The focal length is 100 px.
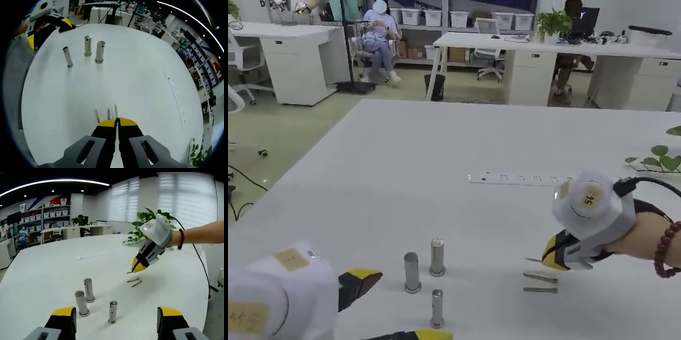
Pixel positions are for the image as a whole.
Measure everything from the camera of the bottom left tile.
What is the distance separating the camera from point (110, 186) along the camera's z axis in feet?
12.440

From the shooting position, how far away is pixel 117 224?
3.836 meters

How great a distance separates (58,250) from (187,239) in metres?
0.731

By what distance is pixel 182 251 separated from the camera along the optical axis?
2.776 ft

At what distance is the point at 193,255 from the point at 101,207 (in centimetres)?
477.0

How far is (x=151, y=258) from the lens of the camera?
0.910 ft

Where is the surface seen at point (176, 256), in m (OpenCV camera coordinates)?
(0.494, -0.002, 0.639)

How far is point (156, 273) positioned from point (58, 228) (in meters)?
3.333

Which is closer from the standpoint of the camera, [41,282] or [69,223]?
[41,282]

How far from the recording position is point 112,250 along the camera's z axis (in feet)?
2.147

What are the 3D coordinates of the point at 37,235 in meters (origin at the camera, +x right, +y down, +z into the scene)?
(-3.751, -1.145, 3.822)

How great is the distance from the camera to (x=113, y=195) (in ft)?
12.317

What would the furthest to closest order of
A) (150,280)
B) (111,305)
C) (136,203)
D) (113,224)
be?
(113,224) > (136,203) > (150,280) > (111,305)

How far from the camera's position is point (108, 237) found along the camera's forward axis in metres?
1.106

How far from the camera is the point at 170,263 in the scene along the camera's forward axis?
51.1cm

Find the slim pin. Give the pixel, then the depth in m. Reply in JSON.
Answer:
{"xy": [112, 312], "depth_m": 0.166}

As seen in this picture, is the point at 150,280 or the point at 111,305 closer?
the point at 111,305

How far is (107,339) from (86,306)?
0.278 ft
